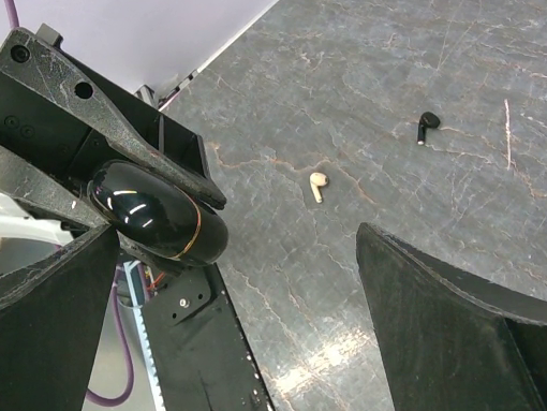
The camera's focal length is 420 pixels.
Still short of the cream-white earbud at [320, 180] after the jaws advance 14 inches straight ahead?
1. No
2. Yes
-> 1. No
Which side of the fingers is the cream-white earbud at [320, 180] on, and how far over?
1. 3.3 inches right
2. 3.3 inches left
-> 1. 3.3 inches right
what is distance of the black earbud at [429, 119] to the camera
1. 9.6 inches
2. 15.8 inches
-> 2. 15.8 inches
State whether the black earbud at [429, 119] appears left or right of the gripper.
1. left
2. right
-> 2. right
